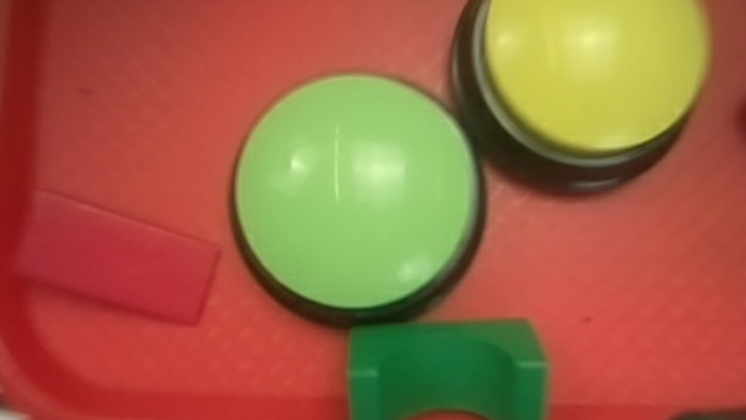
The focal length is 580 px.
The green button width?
7.4 cm

